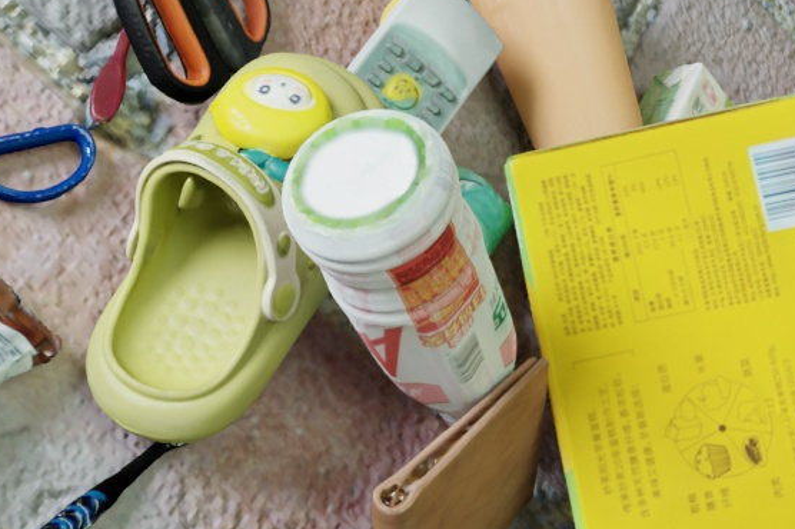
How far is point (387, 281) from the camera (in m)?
0.531
